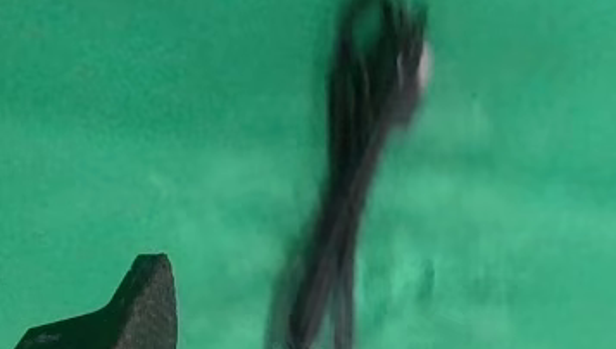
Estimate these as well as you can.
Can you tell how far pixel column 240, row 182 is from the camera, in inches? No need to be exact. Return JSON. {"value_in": 10}
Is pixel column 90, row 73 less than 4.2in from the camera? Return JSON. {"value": false}
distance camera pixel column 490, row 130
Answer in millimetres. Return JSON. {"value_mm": 273}
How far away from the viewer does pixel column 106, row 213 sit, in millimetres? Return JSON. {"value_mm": 257}
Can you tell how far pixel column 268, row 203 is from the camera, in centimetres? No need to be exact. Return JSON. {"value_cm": 26}
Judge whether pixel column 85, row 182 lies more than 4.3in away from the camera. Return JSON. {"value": true}
